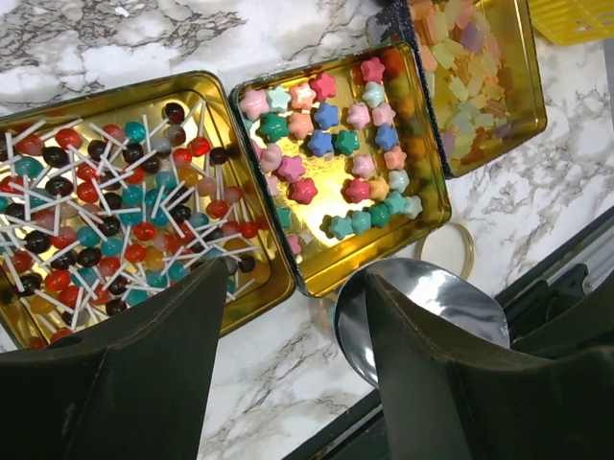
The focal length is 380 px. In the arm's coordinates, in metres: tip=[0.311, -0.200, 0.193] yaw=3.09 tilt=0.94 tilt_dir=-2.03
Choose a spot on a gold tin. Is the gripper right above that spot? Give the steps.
Gold tin: at (327, 261)
Spot straight below the gripper: (205, 252)
Gap right in the picture ≈ 0.119 m
Gap up in the picture ≈ -0.015 m
Picture right, in the arm's axes = (cos(yaw), sin(yaw)) = (cos(3.09), sin(3.09)) = (-0.999, 0.052)
Picture up, in the arm's axes = (-sin(yaw), cos(yaw)) = (-0.052, -0.999)
Move = gap right × picture right + gap up × picture up = 0.119 × (-0.999, 0.052) + (-0.015) × (-0.052, -0.999) = (-0.118, 0.021) m
New position = tip + move = (0.311, -0.200) + (-0.118, 0.021) = (0.193, -0.179) m
Length of the move = √((-0.118)² + 0.021²) = 0.120 m
Lined up (within 0.02 m)? 0.120 ≥ 0.02, so no
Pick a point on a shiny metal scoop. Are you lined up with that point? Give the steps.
Shiny metal scoop: at (436, 289)
Spot straight below the gripper: (205, 252)
Gap right in the picture ≈ 0.060 m
Gap up in the picture ≈ -0.006 m
Picture right, in the arm's axes = (cos(yaw), sin(yaw)) = (cos(3.09), sin(3.09)) = (-0.999, 0.052)
Picture up, in the arm's axes = (-sin(yaw), cos(yaw)) = (-0.052, -0.999)
Move = gap right × picture right + gap up × picture up = 0.060 × (-0.999, 0.052) + (-0.006) × (-0.052, -0.999) = (-0.060, 0.009) m
New position = tip + move = (0.311, -0.200) + (-0.060, 0.009) = (0.251, -0.191) m
Length of the move = √((-0.060)² + 0.009²) = 0.061 m
Lined up (within 0.02 m)? 0.061 ≥ 0.02, so no
